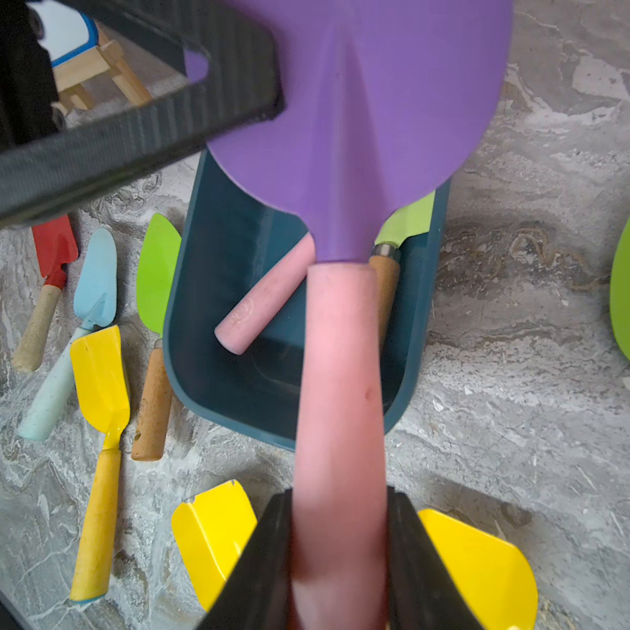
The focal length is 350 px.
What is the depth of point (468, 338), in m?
0.214
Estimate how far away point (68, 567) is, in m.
0.323
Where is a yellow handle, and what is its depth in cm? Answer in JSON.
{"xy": [93, 565], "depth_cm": 27.5}
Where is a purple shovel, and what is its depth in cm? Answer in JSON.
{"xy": [390, 69], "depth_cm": 8.5}
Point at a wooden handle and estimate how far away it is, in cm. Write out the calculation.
Position in the image: (27, 357)
Opposite edges: (21, 371), (57, 287)
Size in the image = sqrt((57 - 21)^2 + (371 - 287)^2) = 91 px
True size ≈ 8.9 cm
Depth = focal length * true size / size in the image = 350 * 8.9 / 91 = 34.2 cm
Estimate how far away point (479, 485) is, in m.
0.199
